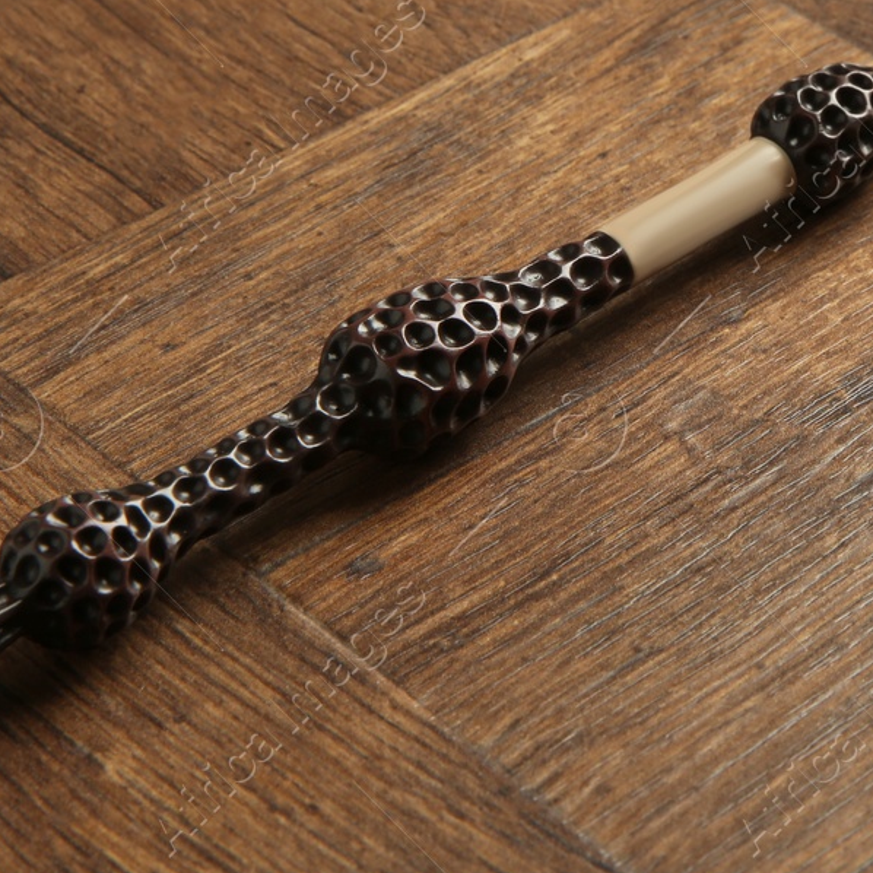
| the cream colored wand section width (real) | 0.009 m |
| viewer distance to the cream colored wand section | 0.421 m |
